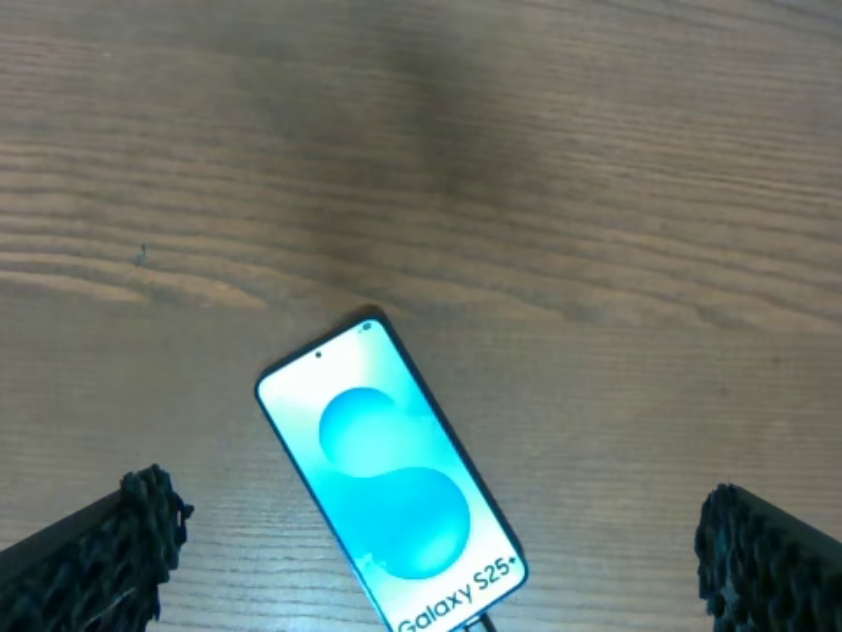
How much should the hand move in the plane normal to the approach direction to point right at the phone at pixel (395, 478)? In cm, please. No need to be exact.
The gripper should go 2 centimetres to the left and 13 centimetres down.
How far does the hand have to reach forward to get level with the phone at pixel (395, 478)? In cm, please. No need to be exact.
Roughly 15 centimetres.
